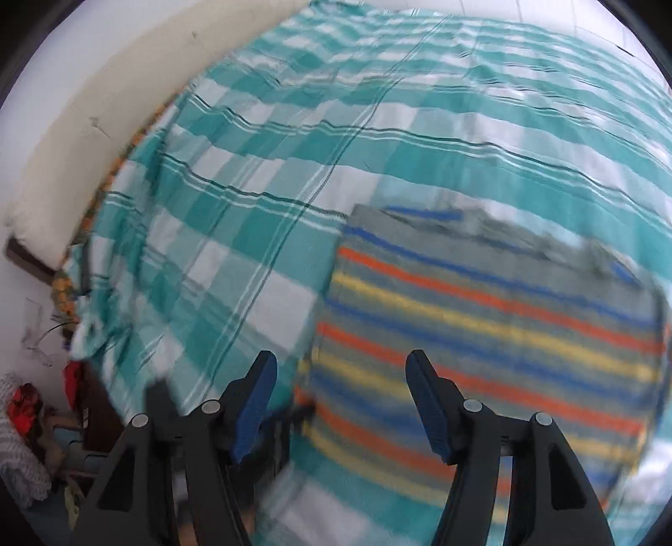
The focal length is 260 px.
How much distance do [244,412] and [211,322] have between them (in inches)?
10.38

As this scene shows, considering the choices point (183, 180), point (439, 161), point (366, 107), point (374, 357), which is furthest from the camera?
point (183, 180)

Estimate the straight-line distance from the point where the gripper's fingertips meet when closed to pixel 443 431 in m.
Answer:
0.069

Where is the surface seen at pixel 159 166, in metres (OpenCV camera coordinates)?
(-0.367, -0.248, 0.390)

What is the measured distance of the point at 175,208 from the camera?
0.405 metres

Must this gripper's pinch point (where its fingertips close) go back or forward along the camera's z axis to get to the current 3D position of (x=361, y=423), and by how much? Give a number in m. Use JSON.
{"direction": "forward", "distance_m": 0.062}

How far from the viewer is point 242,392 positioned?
0.082m

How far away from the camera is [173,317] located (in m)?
0.343

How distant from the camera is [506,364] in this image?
16.4cm

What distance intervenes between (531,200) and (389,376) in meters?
0.224

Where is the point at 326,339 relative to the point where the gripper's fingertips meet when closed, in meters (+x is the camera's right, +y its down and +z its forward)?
(-0.013, 0.010, 0.105)

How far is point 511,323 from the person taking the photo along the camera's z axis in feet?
0.569

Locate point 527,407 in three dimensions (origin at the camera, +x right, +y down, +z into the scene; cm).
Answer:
(14.2, 9.0, 14.2)

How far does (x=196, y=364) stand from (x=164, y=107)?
0.614 meters

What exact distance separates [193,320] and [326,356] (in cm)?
21.5

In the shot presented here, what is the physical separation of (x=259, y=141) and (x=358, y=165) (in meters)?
0.244

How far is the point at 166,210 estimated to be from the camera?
399 millimetres

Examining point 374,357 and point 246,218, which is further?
point 246,218

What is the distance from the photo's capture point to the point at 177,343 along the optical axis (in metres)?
0.319

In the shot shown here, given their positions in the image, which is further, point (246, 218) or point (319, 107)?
point (319, 107)

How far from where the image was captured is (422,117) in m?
0.301

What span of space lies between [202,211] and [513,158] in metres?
0.476

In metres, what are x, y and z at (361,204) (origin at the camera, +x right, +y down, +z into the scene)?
(0.025, -0.095, 0.279)

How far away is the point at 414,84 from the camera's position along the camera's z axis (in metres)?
0.345

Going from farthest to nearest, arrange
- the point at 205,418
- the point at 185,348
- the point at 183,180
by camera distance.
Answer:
1. the point at 183,180
2. the point at 185,348
3. the point at 205,418

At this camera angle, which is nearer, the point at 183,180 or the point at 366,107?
the point at 366,107

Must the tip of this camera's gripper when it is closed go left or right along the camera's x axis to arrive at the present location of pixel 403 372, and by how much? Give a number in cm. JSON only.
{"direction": "right", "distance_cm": 5.0}
